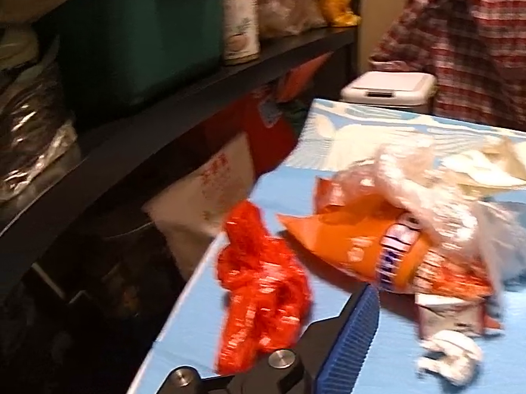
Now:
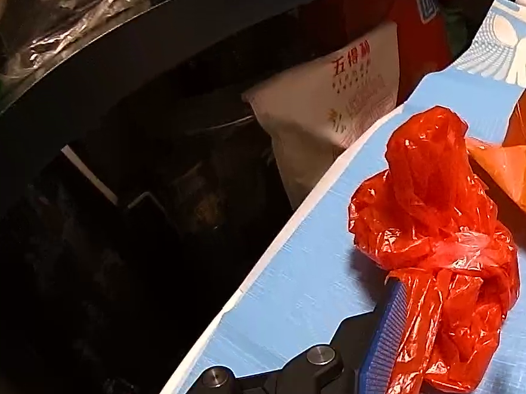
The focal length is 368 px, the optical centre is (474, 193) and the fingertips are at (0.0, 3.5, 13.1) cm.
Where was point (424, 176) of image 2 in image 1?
[242, 239]
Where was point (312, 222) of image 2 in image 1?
[199, 284]
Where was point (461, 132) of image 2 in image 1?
[257, 212]
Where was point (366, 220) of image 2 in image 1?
[221, 268]
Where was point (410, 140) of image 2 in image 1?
[231, 220]
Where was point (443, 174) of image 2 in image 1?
[251, 236]
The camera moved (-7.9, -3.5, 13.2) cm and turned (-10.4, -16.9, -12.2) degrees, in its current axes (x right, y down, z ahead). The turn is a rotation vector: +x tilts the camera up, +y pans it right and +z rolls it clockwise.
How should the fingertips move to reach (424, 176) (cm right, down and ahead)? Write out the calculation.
In image 1: (242, 239)
Lens distortion: too large to triangulate
Depth ≈ 14.3 cm
Right of the camera = (x - centre x) · depth / focal length = (424 - 474) · 14.3 / 368 = -1.9 cm
Down from the camera = (y - centre y) · depth / focal length = (176 - 193) · 14.3 / 368 = -0.7 cm
From the fingertips = (right, down, depth) - fingertips = (-1.9, -0.7, 14.3) - (0.0, 3.5, 13.1) = (-1.9, -4.2, 1.2) cm
If I closed now, would that point be between the fingertips? no
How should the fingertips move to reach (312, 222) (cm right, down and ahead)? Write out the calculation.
In image 1: (199, 284)
Lens distortion: too large to triangulate
Depth ≈ 21.3 cm
Right of the camera ≈ -10.1 cm
Down from the camera ≈ 1.8 cm
From the fingertips = (right, down, depth) - fingertips = (-10.1, 1.8, 21.3) - (0.0, 3.5, 13.1) = (-10.1, -1.7, 8.2) cm
If I closed now, would that point be between the fingertips? no
